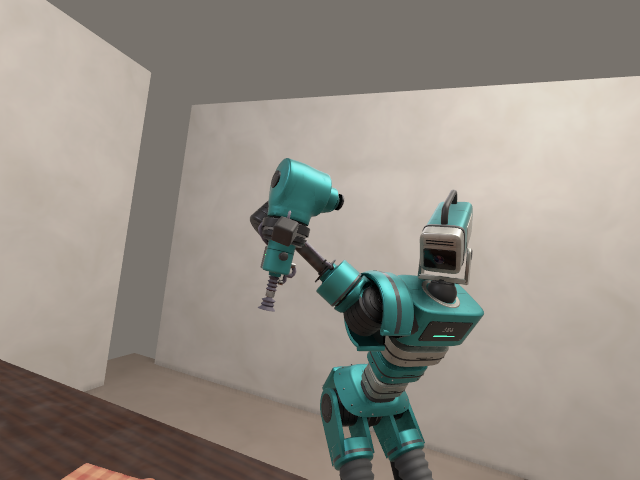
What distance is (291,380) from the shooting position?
239.5cm

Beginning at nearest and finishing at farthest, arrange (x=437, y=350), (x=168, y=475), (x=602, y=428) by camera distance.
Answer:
(x=168, y=475), (x=437, y=350), (x=602, y=428)

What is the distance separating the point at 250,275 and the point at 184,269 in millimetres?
670

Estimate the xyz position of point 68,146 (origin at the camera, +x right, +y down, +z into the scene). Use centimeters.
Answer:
(-154.2, -57.3, 198.6)

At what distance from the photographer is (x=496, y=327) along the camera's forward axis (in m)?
1.968

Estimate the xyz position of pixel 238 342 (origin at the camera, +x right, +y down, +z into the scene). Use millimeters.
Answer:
(-649, 816, 2579)

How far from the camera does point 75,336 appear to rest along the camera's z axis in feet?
7.001

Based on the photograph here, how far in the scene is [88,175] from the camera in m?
2.113

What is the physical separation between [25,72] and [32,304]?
50.92 inches

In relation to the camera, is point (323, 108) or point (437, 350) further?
point (323, 108)

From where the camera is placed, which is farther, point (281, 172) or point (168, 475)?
point (168, 475)

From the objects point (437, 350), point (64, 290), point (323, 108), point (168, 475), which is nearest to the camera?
point (168, 475)

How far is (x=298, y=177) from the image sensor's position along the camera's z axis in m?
0.442

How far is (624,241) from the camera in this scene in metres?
1.791

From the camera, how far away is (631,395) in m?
1.723

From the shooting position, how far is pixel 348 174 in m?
2.385

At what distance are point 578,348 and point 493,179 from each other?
107.8 centimetres

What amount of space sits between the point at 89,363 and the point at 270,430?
1.344 meters

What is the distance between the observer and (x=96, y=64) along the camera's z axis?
2092mm

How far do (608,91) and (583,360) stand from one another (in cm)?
154.8

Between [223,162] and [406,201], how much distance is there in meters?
1.584

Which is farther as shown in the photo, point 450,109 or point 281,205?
point 450,109

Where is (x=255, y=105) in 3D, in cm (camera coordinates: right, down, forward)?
(-54.3, -113.2, 272.6)
